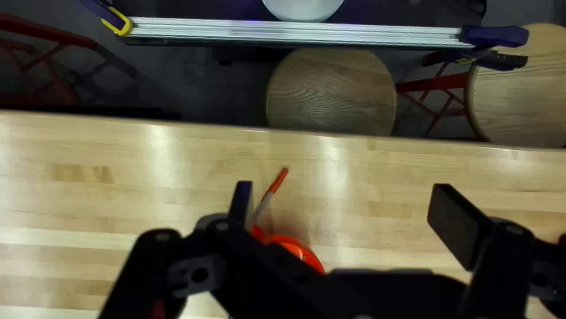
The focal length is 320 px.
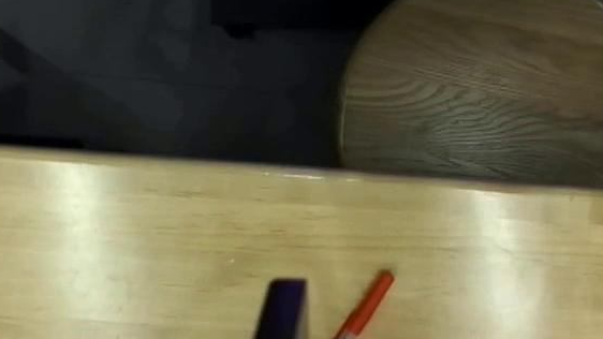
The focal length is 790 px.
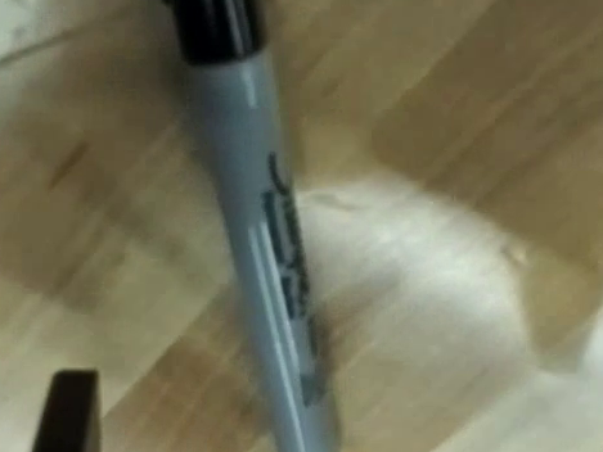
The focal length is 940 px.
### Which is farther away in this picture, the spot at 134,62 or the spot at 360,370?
the spot at 360,370

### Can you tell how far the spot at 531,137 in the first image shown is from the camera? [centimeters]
approximately 82.8 centimetres

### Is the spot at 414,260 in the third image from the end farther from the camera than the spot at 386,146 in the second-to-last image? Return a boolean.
false

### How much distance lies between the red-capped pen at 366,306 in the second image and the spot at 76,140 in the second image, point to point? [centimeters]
approximately 112.0 centimetres

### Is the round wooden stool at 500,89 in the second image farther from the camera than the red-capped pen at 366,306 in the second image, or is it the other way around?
the round wooden stool

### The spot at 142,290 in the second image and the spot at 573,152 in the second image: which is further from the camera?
the spot at 573,152 in the second image

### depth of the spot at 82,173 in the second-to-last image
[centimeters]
approximately 49.8 centimetres

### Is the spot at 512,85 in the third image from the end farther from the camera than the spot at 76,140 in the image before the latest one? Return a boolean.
false

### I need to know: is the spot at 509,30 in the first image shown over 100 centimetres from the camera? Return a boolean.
false

